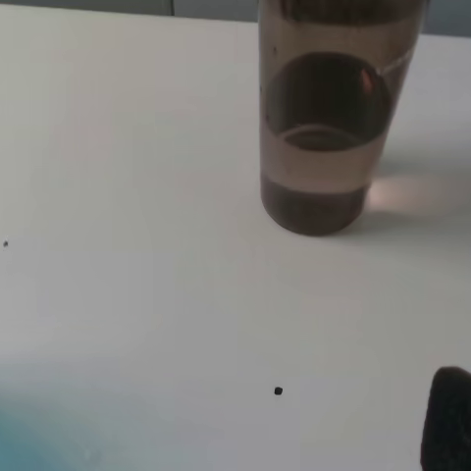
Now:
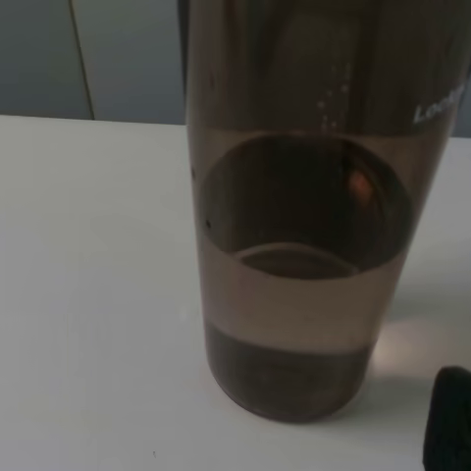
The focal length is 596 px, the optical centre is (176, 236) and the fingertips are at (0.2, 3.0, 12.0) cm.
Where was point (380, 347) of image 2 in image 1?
[376, 191]
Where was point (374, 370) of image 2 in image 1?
[371, 205]
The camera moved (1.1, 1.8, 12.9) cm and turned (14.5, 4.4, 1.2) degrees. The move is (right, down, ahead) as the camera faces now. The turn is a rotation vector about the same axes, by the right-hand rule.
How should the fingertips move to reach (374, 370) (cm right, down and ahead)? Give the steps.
Same point in image 1: (371, 205)
Lens distortion: small
Corrected for the turn = (371, 205) rotated by (-14.5, -4.4, -1.2) degrees = (325, 353)
Parallax in x = 325 - 374 = -49 px
Pixels from centre = 325 - 176 = 149 px
Depth = (focal length * move right - pixels from centre * move ahead) / parallax = (596 * 1.1 - 149 * 12.9) / (-49) = (655.6 - 1922.1) / (-49) = -1266.5 / (-49) = 25.8 cm
Right of the camera ~ 8.4 cm
Down from the camera ~ 5.7 cm
Offset = (right, down, depth) - fingertips = (8.4, 5.7, 25.8) - (0.2, 3.0, 12.0) = (8.2, 2.7, 13.8) cm
Between the fingers? no
